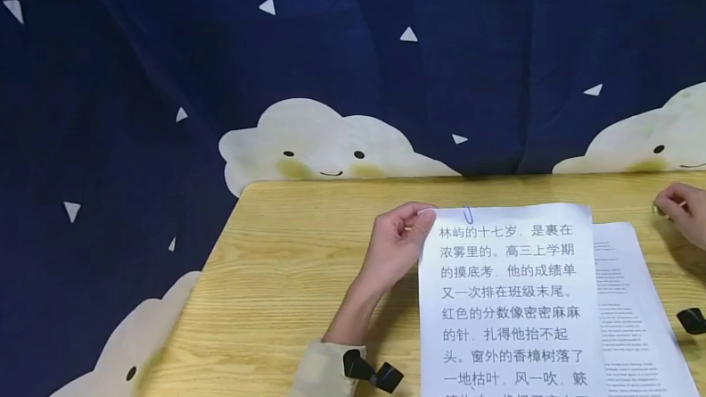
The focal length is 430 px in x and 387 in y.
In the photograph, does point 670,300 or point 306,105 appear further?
point 306,105

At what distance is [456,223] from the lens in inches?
20.68

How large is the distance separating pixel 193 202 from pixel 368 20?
0.41 m

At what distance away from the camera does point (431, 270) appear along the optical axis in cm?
51.9

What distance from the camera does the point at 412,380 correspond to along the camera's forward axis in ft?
1.79

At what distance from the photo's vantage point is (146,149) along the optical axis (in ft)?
2.00

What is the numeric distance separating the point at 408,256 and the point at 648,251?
1.215ft

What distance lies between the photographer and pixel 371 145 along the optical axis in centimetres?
71.9

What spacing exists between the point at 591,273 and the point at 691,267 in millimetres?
210

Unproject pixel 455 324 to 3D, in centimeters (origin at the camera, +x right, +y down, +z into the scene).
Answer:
(12.2, 16.6, 50.8)

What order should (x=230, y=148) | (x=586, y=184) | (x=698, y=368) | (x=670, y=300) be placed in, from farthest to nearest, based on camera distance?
(x=230, y=148) → (x=586, y=184) → (x=670, y=300) → (x=698, y=368)

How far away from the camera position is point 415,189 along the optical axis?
758 mm

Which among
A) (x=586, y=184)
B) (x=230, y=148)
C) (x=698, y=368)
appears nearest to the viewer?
(x=698, y=368)

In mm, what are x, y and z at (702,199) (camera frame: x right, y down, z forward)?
(438, 4, 475)

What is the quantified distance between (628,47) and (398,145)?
1.203 feet

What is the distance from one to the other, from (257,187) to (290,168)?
0.08 m

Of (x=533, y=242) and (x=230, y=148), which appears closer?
(x=533, y=242)

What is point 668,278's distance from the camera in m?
0.54

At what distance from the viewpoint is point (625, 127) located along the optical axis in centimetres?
57.5

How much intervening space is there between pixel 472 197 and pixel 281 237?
0.34 m

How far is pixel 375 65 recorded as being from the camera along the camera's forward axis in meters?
0.58

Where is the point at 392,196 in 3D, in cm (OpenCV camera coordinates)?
(7.2, -0.4, 76.4)

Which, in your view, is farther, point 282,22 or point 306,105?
point 306,105
